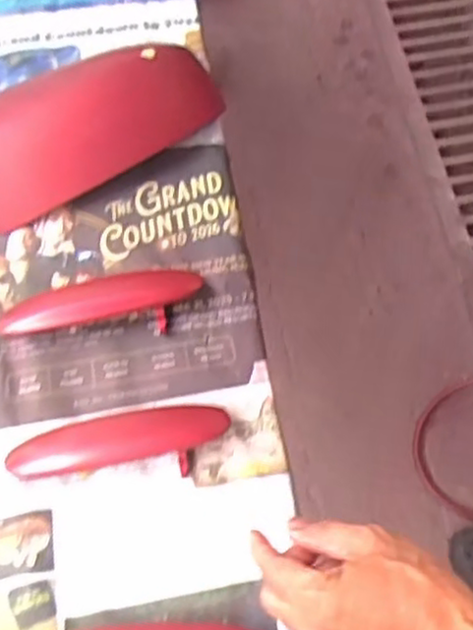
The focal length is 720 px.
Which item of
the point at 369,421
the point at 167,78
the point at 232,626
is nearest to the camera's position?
the point at 232,626

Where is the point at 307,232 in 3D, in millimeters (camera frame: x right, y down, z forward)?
(146, -169, 1467)

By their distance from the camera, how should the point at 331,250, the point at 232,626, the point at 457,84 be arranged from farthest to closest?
1. the point at 457,84
2. the point at 331,250
3. the point at 232,626

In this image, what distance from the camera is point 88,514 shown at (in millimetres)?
557

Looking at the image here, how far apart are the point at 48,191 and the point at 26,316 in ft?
0.429

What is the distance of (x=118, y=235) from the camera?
2.127ft

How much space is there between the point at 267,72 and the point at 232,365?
1197 millimetres

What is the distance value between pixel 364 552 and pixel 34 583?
24.4 centimetres

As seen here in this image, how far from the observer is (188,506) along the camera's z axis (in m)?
0.556

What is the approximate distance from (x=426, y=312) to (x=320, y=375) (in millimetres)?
253

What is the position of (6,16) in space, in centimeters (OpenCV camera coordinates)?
(-23.6, -30.9, 76.2)

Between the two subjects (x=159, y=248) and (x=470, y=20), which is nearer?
(x=159, y=248)

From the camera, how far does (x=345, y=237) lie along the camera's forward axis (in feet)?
4.781

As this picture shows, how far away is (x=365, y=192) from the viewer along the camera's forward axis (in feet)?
4.920

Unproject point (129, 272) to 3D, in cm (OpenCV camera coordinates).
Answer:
(-8.9, -3.6, 61.7)

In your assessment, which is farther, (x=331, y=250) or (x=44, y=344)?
(x=331, y=250)

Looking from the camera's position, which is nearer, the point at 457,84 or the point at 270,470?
the point at 270,470

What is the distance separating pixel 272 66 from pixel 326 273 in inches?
21.28

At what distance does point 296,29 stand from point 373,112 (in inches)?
11.40

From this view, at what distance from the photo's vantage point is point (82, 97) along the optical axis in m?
0.657

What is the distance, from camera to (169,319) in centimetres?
61.4

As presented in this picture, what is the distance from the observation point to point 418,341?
1.376 meters

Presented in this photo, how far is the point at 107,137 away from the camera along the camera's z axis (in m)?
0.661
